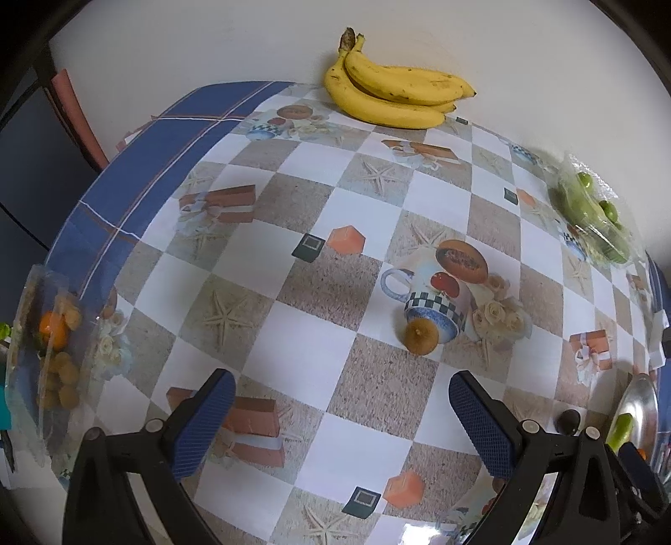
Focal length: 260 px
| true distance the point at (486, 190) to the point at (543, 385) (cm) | 21.4 |
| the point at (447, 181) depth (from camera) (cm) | 24.3 |
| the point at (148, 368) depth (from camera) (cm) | 16.7 |
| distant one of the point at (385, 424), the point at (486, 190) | point at (486, 190) |
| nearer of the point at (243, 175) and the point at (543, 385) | point at (543, 385) |
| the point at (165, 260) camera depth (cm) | 20.4 |
